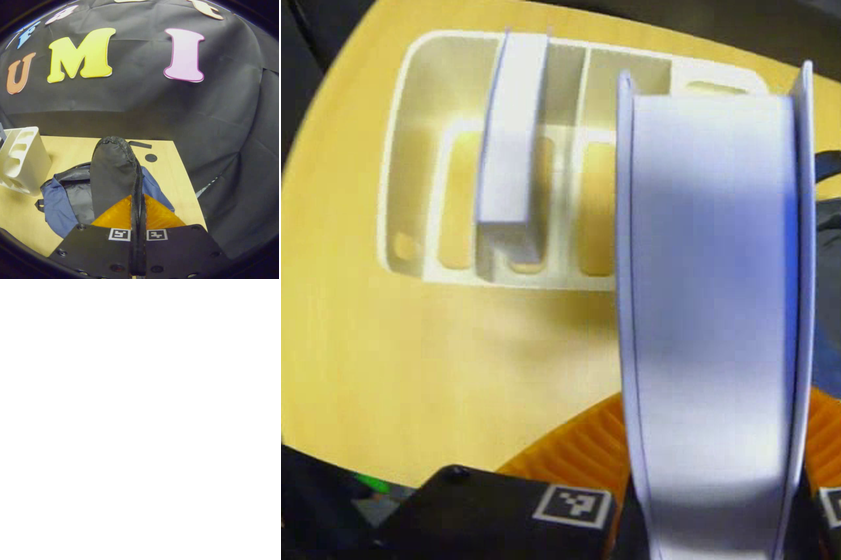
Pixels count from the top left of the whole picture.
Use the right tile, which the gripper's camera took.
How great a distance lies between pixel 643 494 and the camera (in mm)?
95

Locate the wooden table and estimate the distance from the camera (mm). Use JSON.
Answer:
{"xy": [399, 373], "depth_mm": 473}

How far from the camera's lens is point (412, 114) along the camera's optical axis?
377 mm

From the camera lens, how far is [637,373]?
94 millimetres

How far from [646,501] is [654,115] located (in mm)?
111

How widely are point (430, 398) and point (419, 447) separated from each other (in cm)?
8.2

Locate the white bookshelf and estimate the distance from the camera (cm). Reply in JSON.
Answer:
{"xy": [453, 165], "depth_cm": 48.7}

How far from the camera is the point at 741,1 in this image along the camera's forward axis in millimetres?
392

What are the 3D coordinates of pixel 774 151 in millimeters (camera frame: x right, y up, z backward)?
(46, 32, -77)

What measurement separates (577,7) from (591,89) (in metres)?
0.262

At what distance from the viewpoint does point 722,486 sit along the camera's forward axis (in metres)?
0.093

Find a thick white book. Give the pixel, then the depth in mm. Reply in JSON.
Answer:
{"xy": [714, 309], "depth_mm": 86}

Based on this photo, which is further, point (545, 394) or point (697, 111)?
point (545, 394)

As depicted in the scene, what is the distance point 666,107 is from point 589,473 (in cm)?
10.3

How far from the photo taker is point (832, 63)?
0.466 metres

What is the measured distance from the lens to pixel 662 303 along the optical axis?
89 millimetres

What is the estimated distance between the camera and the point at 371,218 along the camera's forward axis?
0.482m

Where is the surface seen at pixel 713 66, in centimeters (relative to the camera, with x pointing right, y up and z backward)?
(12.9, 22.3, -31.4)

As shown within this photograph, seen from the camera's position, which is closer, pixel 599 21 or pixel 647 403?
pixel 647 403
